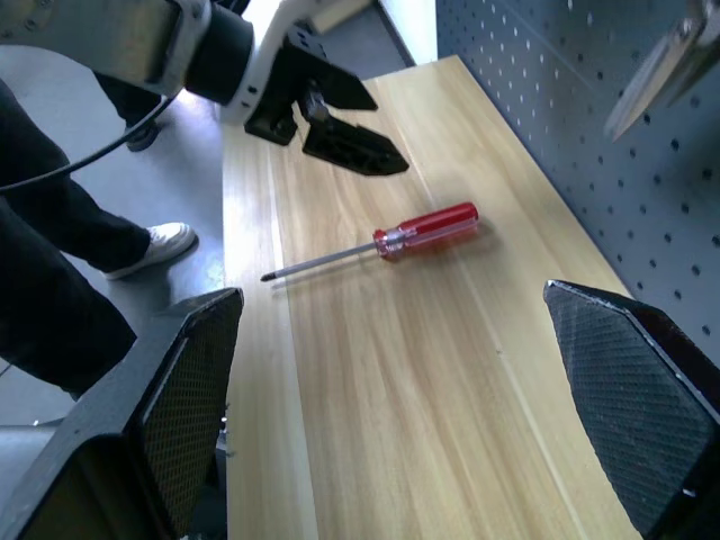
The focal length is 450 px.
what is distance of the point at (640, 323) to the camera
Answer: Its depth is about 7.2 cm.
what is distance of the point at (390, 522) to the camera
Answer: Its depth is about 24.9 cm.
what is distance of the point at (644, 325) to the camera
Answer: Its depth is about 7.1 cm.
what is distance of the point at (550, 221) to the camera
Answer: Its depth is about 34.8 cm.
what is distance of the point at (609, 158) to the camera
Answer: Its depth is about 28.7 cm.
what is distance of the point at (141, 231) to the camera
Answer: Its depth is about 127.1 cm.
